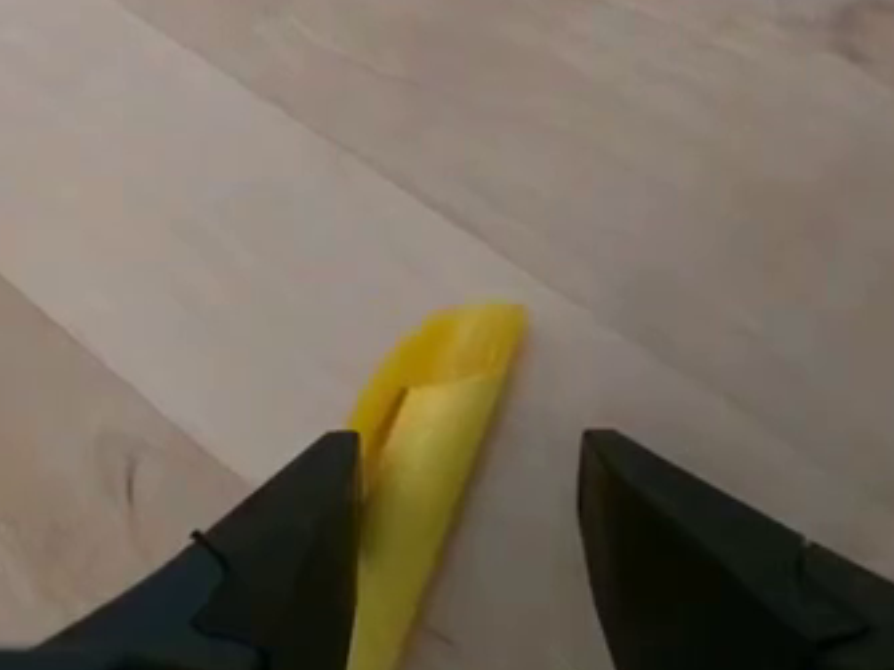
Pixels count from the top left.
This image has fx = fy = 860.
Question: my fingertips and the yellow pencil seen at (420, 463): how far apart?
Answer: approximately 6 millimeters

